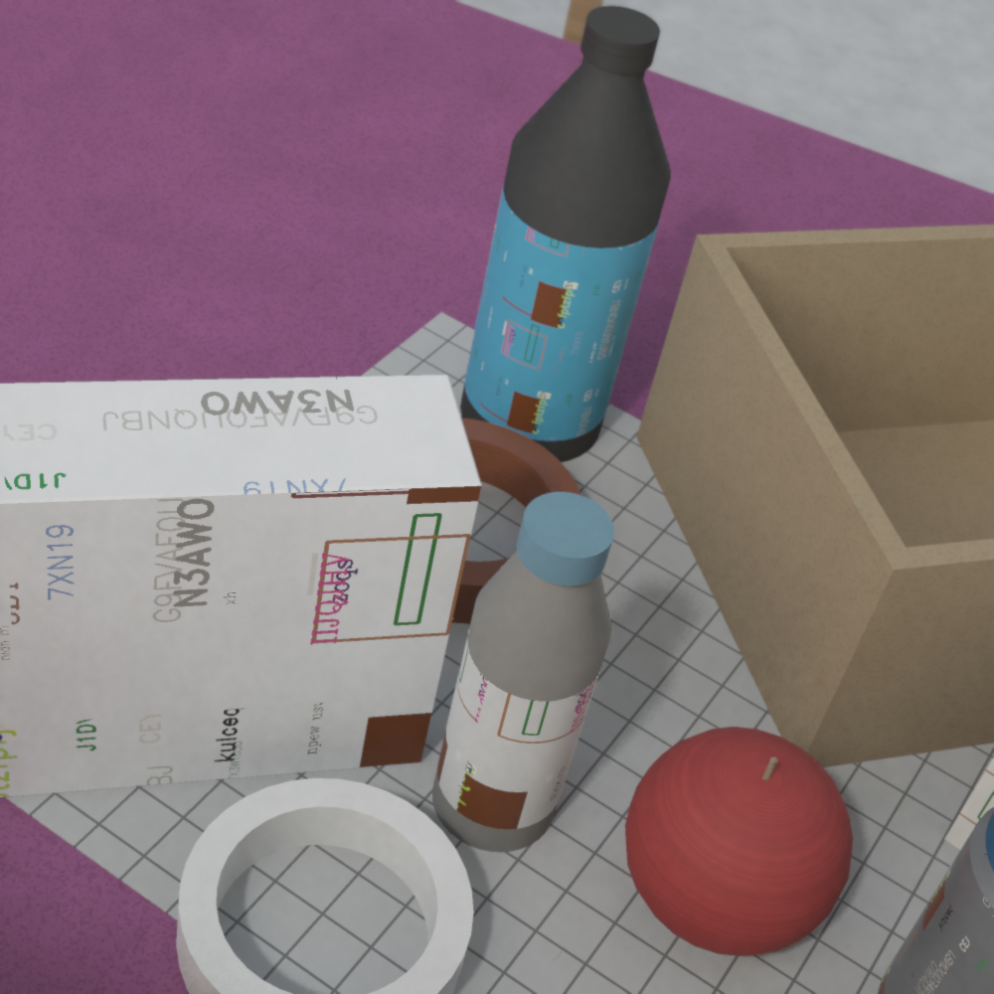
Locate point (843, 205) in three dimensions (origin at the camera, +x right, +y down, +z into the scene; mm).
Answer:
(205, -172, 1001)

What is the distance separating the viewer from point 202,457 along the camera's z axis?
0.541 meters

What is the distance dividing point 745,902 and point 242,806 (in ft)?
0.587

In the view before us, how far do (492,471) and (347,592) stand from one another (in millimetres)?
205

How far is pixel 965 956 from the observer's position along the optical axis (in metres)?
0.547

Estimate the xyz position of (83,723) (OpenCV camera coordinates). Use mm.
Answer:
(-145, 80, 596)

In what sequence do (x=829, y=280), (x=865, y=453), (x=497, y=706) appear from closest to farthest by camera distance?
(x=497, y=706), (x=829, y=280), (x=865, y=453)

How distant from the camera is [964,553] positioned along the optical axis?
617 millimetres

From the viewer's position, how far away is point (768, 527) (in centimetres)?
69.4

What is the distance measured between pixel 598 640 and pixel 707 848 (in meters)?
0.080

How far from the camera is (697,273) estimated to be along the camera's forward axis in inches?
29.09

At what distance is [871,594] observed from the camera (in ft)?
2.035

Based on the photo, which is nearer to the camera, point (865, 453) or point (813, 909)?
point (813, 909)

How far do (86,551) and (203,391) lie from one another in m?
0.067

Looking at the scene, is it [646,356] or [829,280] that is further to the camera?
[646,356]

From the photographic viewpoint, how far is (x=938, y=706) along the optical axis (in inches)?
26.79

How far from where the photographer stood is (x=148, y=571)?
549 millimetres

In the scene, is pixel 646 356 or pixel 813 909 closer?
pixel 813 909

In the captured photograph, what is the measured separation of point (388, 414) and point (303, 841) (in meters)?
0.165

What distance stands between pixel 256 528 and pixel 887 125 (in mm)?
2309

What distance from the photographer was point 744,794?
0.579 meters

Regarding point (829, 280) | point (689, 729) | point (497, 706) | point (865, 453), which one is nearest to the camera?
point (497, 706)

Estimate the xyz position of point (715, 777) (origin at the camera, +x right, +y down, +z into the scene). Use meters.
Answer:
(0.075, 0.097, 0.584)
